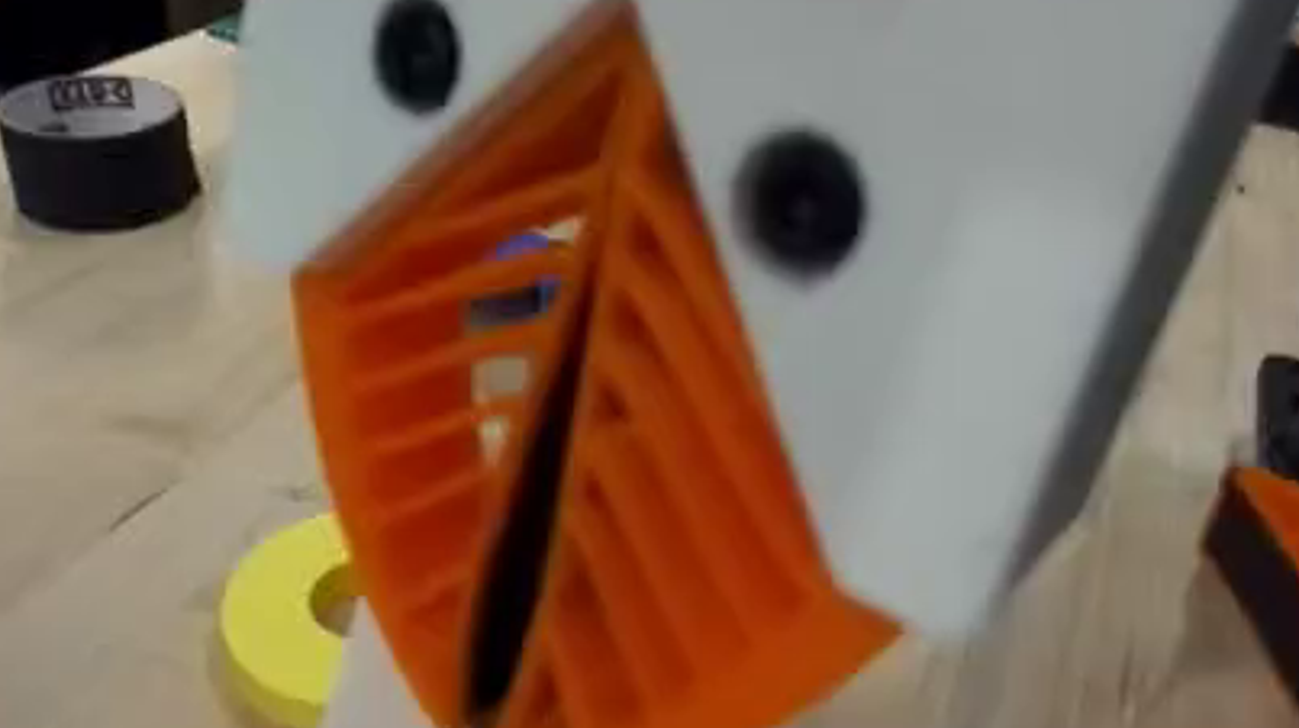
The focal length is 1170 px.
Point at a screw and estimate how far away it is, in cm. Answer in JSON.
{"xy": [414, 27], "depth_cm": 12.0}
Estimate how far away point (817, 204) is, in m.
0.101
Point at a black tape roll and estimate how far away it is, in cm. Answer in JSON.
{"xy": [91, 127], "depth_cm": 56.1}
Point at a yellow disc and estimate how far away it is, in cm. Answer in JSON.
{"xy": [278, 642], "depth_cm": 34.9}
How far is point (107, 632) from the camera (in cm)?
36.7
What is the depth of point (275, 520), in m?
0.416
